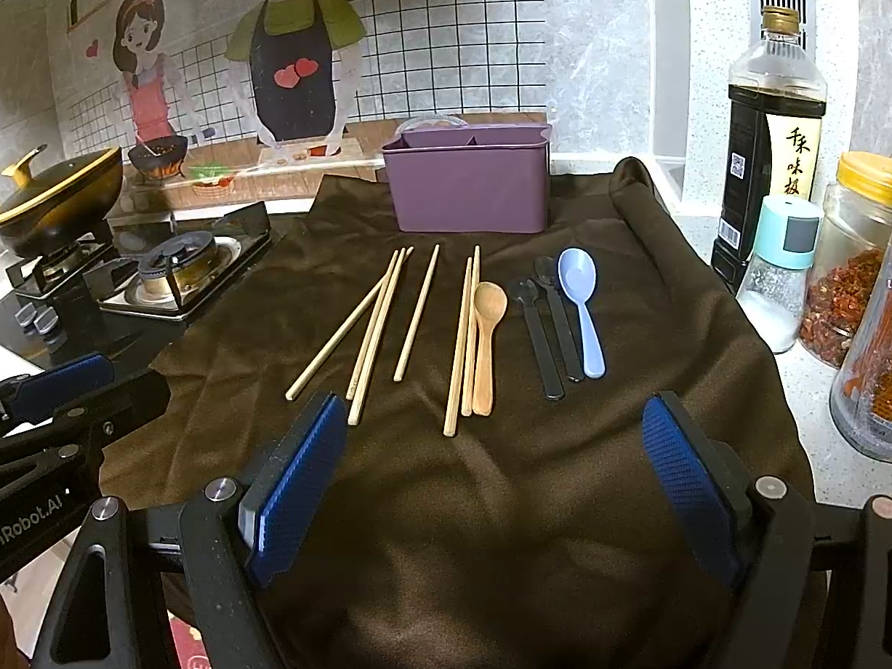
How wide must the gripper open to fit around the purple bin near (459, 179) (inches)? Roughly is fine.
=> 7in.
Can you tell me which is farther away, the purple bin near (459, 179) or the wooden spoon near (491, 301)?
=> The purple bin.
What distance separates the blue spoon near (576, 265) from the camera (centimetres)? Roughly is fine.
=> 41cm.
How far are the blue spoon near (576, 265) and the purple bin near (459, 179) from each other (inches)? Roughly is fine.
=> 6in.
